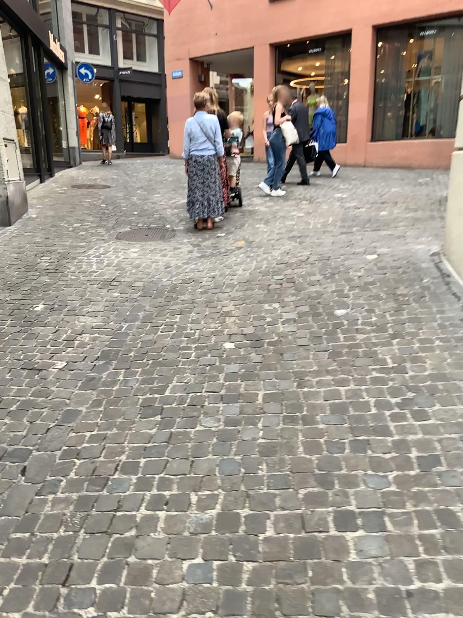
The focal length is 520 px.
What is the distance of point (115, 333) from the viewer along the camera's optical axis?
3492 mm

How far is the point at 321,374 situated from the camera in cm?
273

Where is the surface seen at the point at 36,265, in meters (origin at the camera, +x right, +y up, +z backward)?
(-1.87, 0.35, -4.97)

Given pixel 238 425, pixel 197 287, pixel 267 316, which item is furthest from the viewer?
pixel 197 287

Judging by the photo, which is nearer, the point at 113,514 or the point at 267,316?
the point at 113,514

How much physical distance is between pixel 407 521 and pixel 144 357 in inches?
71.8

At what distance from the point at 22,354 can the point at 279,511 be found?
6.73ft

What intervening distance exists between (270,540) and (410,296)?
2.32 m

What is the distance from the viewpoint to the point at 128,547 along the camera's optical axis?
1745 mm

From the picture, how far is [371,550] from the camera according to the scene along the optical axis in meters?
1.65

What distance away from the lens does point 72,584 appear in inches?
63.9

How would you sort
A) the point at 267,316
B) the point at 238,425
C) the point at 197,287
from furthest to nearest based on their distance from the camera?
1. the point at 197,287
2. the point at 267,316
3. the point at 238,425

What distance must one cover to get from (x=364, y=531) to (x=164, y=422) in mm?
1064

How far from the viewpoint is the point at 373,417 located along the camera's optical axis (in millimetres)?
2324

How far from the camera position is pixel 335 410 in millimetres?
2408

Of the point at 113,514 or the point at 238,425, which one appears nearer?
the point at 113,514

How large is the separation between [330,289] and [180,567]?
8.52 ft

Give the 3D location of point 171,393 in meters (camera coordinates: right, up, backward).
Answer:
(-0.31, -0.48, -2.69)

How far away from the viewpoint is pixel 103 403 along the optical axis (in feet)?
8.70

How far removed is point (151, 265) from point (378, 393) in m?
2.90

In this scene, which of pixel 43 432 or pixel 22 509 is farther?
pixel 43 432

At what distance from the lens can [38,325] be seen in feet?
11.9

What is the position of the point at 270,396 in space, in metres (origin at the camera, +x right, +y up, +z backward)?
(0.20, -0.47, -2.58)
